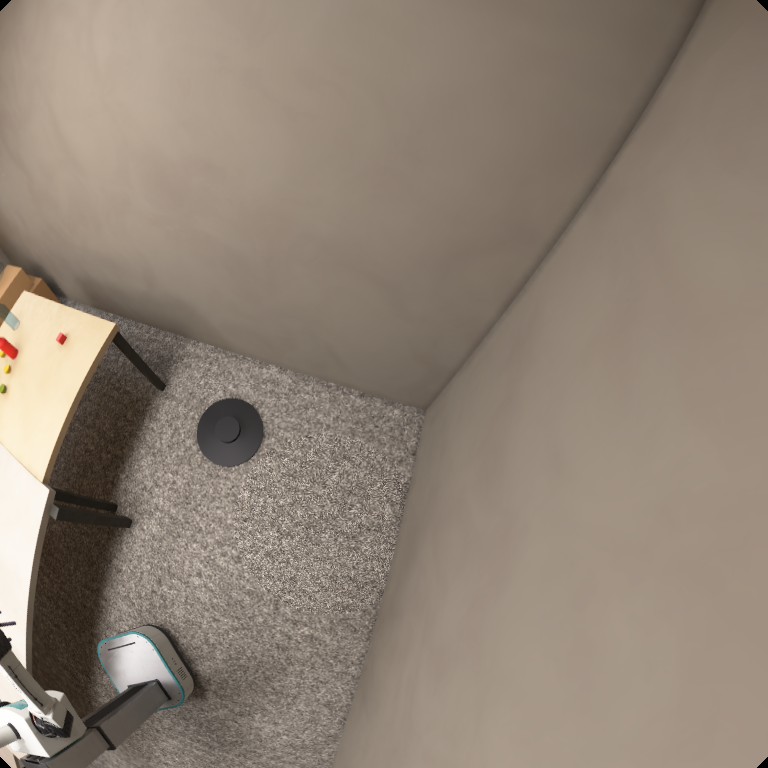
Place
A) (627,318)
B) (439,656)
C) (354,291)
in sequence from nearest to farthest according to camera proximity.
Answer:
(627,318), (439,656), (354,291)

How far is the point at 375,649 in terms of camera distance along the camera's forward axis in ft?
4.193

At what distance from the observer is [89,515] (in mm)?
1040

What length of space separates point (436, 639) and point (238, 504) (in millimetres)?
1338

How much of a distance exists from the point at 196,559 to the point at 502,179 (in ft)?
7.296

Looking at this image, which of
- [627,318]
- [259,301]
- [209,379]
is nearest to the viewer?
[627,318]

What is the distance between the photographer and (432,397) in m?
1.910

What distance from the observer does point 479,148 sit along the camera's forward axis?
25.19 inches

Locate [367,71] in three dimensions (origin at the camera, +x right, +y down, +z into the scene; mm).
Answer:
(-39, -741, 509)

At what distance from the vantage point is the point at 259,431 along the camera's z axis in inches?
72.12

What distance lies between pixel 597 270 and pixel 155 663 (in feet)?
7.990

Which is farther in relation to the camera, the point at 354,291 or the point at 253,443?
the point at 253,443

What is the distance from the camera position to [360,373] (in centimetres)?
186.2

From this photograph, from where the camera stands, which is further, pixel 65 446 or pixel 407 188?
pixel 65 446

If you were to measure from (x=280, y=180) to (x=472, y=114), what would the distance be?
609mm

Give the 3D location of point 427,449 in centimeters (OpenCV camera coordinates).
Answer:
(23.9, 36.0, 173.6)

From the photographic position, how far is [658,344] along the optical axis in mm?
377

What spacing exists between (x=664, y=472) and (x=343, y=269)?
114.6cm

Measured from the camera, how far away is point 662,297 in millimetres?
377

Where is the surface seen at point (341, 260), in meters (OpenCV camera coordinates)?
(-0.156, -0.454, 1.120)

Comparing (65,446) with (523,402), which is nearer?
(523,402)

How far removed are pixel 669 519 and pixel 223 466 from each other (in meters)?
1.979

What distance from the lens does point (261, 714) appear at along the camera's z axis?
1079mm
